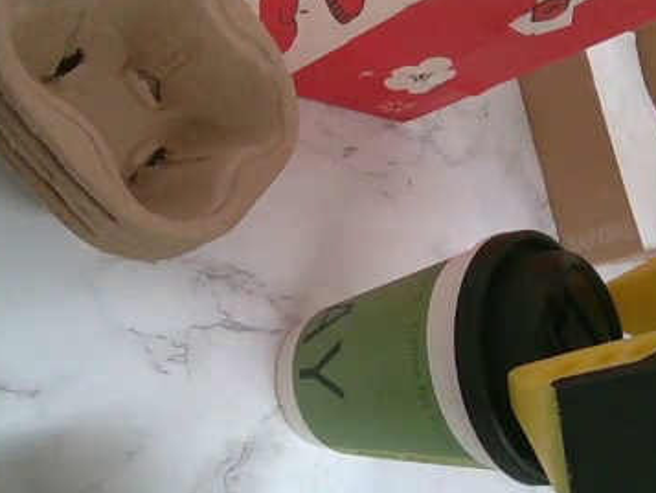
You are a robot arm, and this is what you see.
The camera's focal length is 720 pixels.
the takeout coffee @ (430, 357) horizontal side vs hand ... Right
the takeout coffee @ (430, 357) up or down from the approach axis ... Down
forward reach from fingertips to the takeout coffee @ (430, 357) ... 12.1 cm
